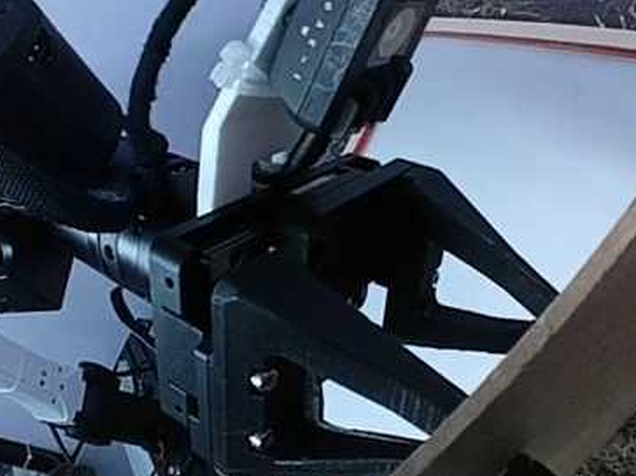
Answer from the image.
[INFO] the spot at (568, 305) camera range: 75 mm.
[INFO] viewer distance to the spot at (58, 130): 174 mm.
[INFO] the spot at (577, 221) z-depth: 375 mm.
[INFO] camera proximity the spot at (25, 126) vs the spot at (372, 205): The spot at (25, 126).
[INFO] distance from camera to the spot at (130, 457): 736 mm.
[INFO] the spot at (517, 41) range from camera: 465 mm.
[INFO] the spot at (58, 130)–the spot at (577, 221) distance: 325 mm.
